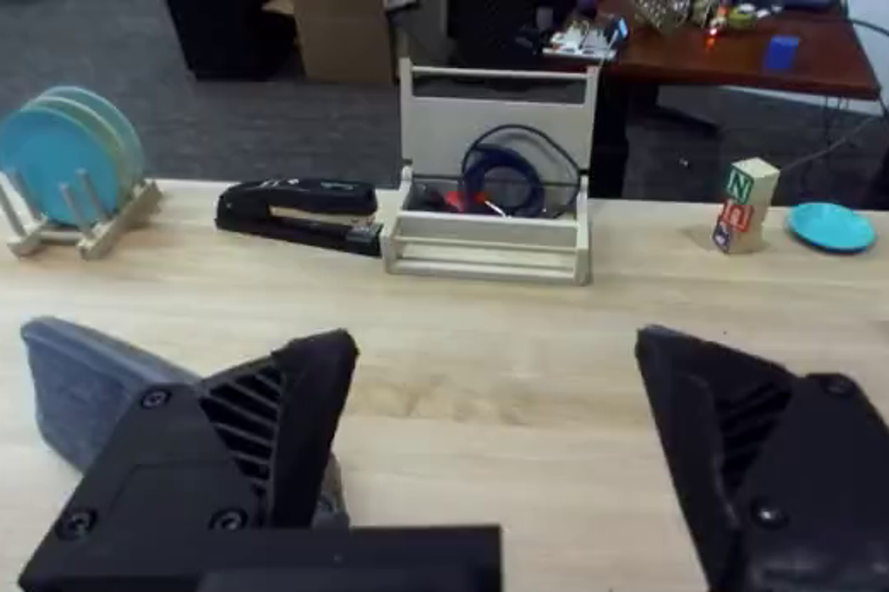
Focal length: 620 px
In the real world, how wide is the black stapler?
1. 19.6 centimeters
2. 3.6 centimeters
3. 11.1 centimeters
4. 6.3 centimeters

4

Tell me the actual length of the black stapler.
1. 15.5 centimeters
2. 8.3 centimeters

1

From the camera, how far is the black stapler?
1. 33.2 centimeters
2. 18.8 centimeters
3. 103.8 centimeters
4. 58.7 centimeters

4

